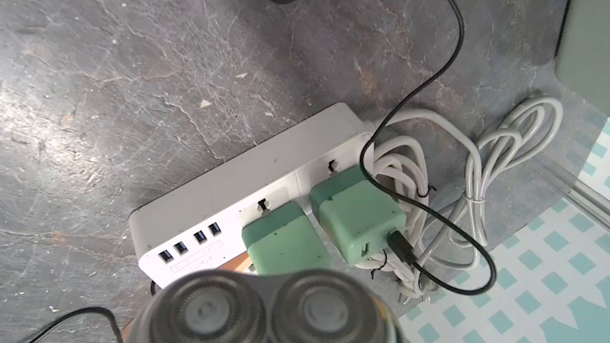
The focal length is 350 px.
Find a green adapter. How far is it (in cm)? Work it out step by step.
Position in the image: (356, 212)
Endpoints: (327, 233), (384, 193)
Apparent size = √((384 - 327)² + (233 - 193)²) = 70 px
True size ≈ 4.1 cm
Distance from the camera = focal length × true size / apparent size = 350 × 4.1 / 70 = 20.5 cm
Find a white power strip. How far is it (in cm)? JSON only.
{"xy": [186, 228], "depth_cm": 19.7}
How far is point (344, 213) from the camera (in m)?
0.207
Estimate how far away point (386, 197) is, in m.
0.209
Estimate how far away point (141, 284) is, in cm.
25.7
